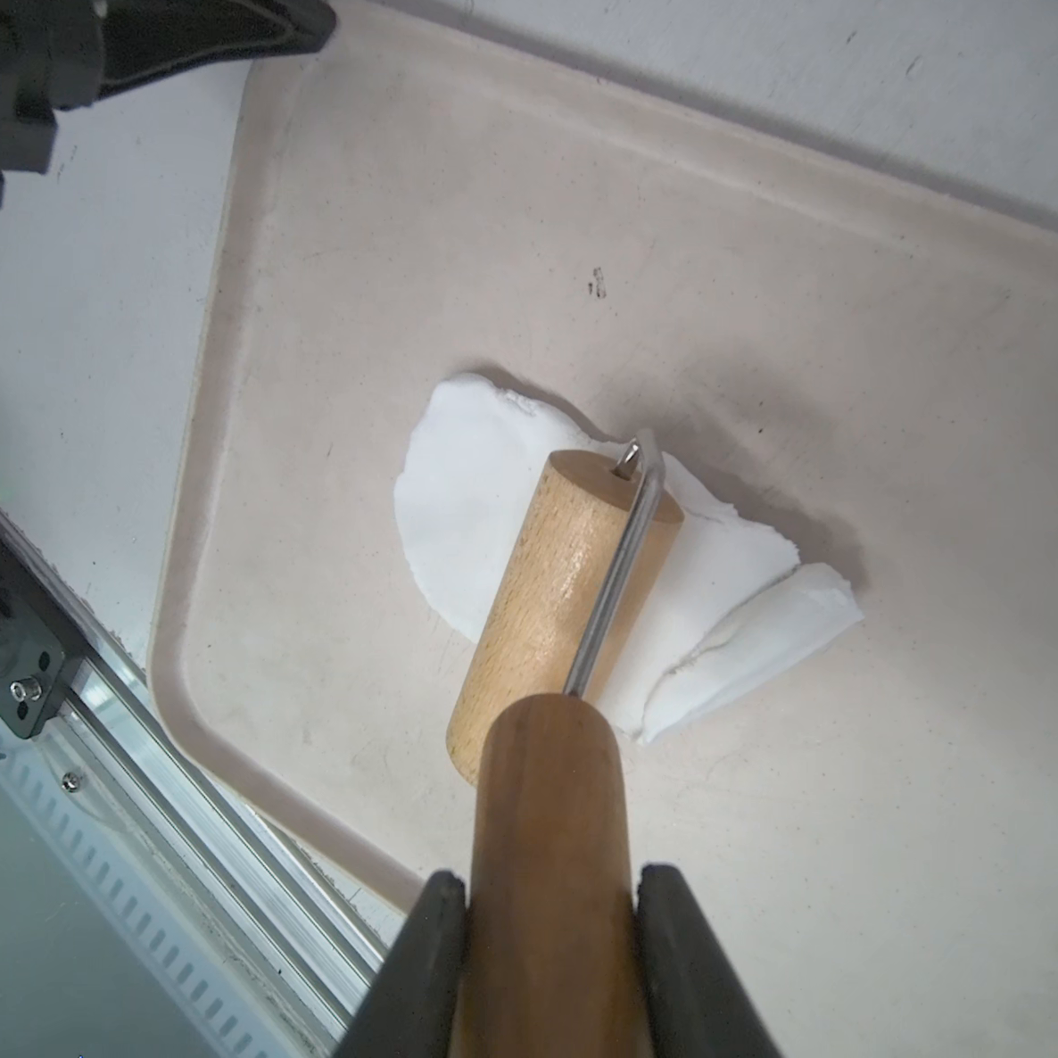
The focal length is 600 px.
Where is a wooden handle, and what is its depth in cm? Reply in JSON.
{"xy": [553, 1000], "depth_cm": 6.7}
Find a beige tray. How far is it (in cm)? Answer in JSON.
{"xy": [999, 832], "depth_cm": 17.2}
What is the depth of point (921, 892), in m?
0.182
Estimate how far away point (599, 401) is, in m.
0.183
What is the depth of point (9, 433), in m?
0.278
